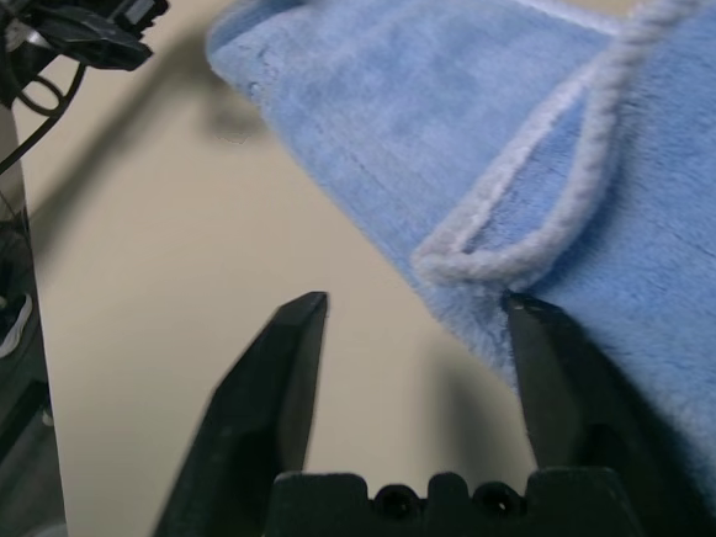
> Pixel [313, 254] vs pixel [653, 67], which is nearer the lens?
pixel [653, 67]
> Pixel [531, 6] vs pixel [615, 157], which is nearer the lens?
pixel [615, 157]
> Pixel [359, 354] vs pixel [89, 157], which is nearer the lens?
pixel [359, 354]
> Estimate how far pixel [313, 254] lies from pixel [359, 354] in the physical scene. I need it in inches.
2.1
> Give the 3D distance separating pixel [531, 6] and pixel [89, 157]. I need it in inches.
13.5
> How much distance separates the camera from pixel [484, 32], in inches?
7.8
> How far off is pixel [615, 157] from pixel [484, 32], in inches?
3.8
